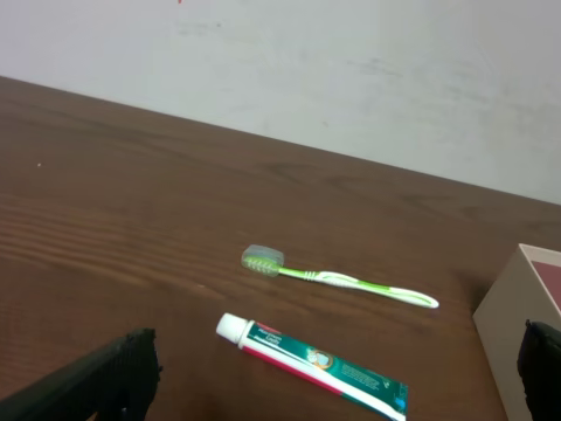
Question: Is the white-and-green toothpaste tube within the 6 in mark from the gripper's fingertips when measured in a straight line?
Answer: Nope

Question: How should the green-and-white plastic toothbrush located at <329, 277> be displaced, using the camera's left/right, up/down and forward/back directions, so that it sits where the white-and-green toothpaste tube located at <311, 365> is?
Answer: 0 in left, 2 in down, 4 in back

